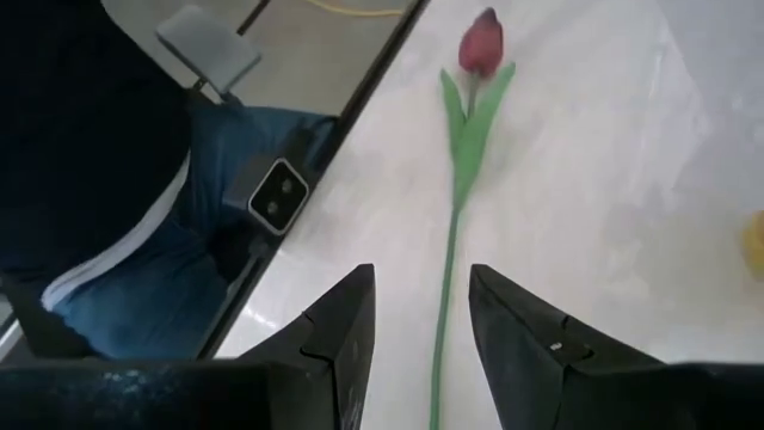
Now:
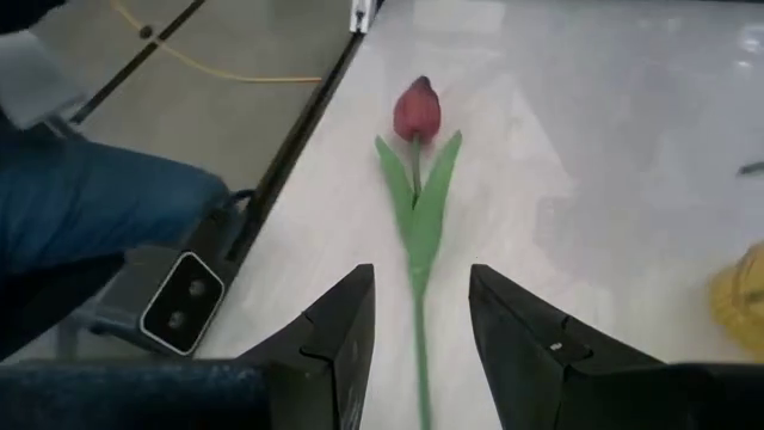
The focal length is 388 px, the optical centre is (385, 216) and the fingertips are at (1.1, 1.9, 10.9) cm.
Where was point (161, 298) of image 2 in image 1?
[262, 190]
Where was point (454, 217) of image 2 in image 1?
[502, 141]
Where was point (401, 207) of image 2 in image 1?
[454, 130]
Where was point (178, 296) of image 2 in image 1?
[274, 191]
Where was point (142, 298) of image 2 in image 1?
[249, 188]
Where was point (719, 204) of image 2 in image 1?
out of view
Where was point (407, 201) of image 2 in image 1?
[459, 125]
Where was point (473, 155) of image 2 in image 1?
[529, 85]
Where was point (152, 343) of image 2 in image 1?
[256, 221]
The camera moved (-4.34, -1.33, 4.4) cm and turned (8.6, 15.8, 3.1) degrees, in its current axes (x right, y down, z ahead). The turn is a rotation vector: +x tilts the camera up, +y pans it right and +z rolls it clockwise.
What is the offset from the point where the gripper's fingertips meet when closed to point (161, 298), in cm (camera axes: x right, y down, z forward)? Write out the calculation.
Same point in image 1: (262, 190)
Lens distortion: small
With the camera's turn undone = (262, 190) rotated by (-8.6, -15.8, -3.1) degrees = (129, 260)
Parallax in y = 260 - 298 = -38 px
Pixels from centre = 260 - 216 = 44 px
Depth = (focal length · move down - pixels from centre · move ahead) / parallax = (388 · (-1.33) - 44 · 4.4) / (-38) = (-516.04 - 193.6) / (-38) = -709.64 / (-38) = 18.7 cm
Right of the camera = (x - centre x) · depth / focal length = (161 - 385) · 18.7 / 388 = -10.8 cm
Down from the camera = (y - centre y) · depth / focal length = (298 - 216) · 18.7 / 388 = 4.0 cm
Offset = (right, down, depth) - fingertips = (-10.8, 4.0, 18.7) - (1.1, 1.9, 10.9) = (-11.9, 2.1, 7.8) cm
Would closing now pinch that exact spot? no
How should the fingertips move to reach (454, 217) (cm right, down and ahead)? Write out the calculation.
Same point in image 1: (502, 141)
Lens distortion: small
With the camera's turn undone = (502, 141) rotated by (-8.6, -15.8, -3.1) degrees = (388, 199)
Parallax in x = 388 - 454 = -66 px
Pixels from centre = 388 - 385 = 3 px
Depth = (focal length · move right - pixels from centre · move ahead) / parallax = (388 · (-4.34) - 3 · 4.4) / (-66) = (-1683.92 - 13.2) / (-66) = -1697.12 / (-66) = 25.7 cm
Right of the camera = (x - centre x) · depth / focal length = (454 - 385) · 25.7 / 388 = 4.6 cm
Down from the camera = (y - centre y) · depth / focal length = (217 - 216) · 25.7 / 388 = 0.1 cm
Offset = (right, down, depth) - fingertips = (4.6, 0.1, 25.7) - (1.1, 1.9, 10.9) = (3.5, -1.8, 14.8) cm
Would closing now pinch that exact spot? no
